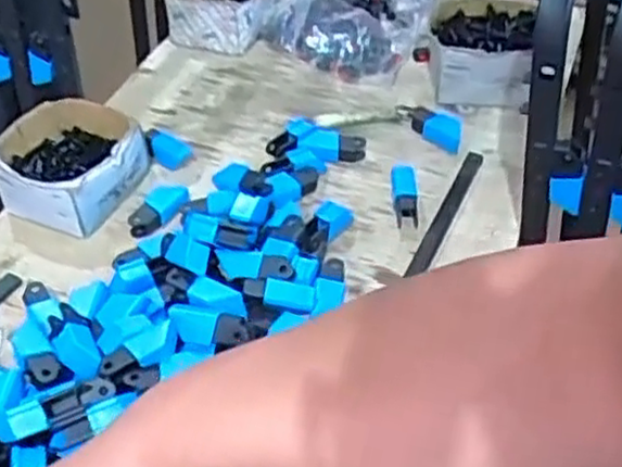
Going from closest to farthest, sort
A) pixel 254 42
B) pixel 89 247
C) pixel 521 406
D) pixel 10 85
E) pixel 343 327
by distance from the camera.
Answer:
pixel 521 406 < pixel 343 327 < pixel 89 247 < pixel 10 85 < pixel 254 42

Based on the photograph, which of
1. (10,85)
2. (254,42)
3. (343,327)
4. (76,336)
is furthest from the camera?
(254,42)

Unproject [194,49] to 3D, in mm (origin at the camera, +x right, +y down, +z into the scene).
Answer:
(-195, -308, 1324)

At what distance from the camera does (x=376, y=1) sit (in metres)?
1.382

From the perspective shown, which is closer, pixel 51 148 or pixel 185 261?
pixel 185 261

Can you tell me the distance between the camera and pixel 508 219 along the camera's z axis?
941mm

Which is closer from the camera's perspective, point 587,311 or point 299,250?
point 587,311

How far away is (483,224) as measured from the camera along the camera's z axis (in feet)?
3.082

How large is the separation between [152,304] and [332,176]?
12.72 inches

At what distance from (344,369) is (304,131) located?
740 millimetres

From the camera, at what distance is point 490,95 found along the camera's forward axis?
1.109m

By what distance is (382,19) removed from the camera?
132.7cm

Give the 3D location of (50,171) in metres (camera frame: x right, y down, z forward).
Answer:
(-0.342, -0.082, 1.017)

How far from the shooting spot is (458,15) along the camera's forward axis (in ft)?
3.919

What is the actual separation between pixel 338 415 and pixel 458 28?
0.940m

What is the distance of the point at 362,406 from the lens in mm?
330

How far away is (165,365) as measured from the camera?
754 mm

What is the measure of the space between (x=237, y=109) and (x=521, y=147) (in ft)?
1.353

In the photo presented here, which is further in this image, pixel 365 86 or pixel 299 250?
pixel 365 86

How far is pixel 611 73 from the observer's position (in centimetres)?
82.3

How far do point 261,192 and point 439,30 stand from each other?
1.388 feet

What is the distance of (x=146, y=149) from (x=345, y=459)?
0.777 m

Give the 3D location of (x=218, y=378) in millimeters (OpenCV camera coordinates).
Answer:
(-45, 70, 374)
